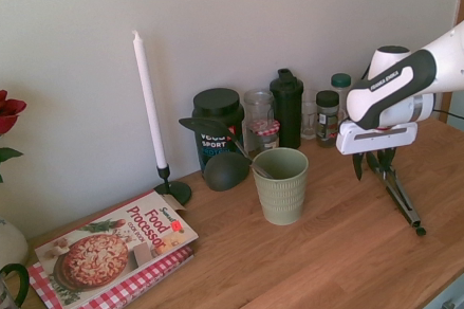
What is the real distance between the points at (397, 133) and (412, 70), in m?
0.356
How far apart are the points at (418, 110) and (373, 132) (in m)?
0.175
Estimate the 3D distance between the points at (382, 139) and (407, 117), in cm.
17.8
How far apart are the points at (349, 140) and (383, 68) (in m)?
0.187
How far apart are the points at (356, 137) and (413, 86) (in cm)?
31.6
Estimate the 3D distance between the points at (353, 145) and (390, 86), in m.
0.285
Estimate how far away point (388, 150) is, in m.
1.036
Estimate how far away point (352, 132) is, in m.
0.952
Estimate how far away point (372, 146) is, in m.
0.993
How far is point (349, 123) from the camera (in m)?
0.953
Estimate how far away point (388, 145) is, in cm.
100.6
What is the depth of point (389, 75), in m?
0.712
